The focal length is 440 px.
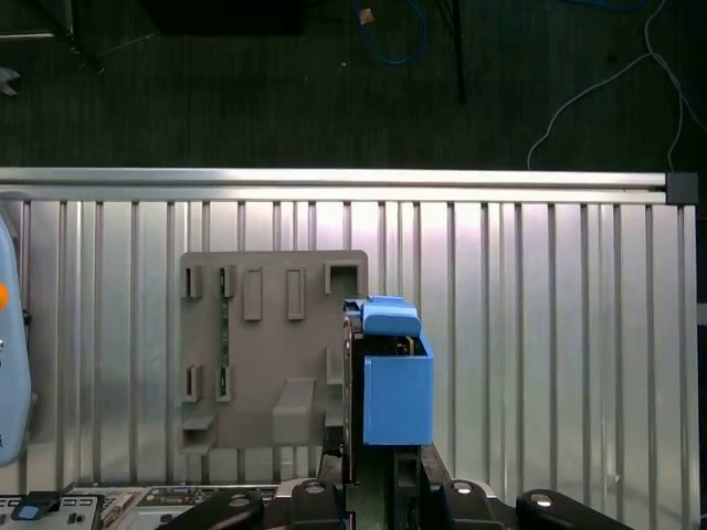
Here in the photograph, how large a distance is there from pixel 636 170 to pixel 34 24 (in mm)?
1875

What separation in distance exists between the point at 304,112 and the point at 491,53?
0.606 m

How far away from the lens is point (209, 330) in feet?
1.562

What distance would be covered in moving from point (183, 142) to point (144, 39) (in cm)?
33.8

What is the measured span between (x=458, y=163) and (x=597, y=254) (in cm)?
87.6

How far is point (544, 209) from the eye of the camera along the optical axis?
0.507 metres

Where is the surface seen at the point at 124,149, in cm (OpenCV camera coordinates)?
(-68.1, -35.8, 128.5)

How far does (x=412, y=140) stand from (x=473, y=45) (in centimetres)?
35.7

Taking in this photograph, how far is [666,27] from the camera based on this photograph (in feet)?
4.527

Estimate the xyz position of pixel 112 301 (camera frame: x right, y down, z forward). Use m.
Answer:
(-0.269, 0.035, 0.482)

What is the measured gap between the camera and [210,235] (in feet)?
1.602

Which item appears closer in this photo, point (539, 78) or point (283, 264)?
point (283, 264)

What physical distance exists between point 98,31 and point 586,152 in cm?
152.9

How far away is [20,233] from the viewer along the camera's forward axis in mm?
476

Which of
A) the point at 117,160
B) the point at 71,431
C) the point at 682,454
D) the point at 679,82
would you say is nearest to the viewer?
the point at 71,431

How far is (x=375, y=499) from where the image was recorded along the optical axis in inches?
4.92

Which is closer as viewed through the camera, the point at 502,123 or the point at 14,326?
the point at 14,326

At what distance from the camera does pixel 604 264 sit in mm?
510

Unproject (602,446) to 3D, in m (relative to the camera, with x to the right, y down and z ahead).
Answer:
(0.291, 0.206, 0.506)

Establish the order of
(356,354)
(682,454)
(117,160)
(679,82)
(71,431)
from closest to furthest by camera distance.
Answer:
1. (356,354)
2. (71,431)
3. (682,454)
4. (117,160)
5. (679,82)

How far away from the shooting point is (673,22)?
138.2 cm

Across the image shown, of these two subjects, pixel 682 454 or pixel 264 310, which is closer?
pixel 264 310

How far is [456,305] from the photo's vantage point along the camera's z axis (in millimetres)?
500
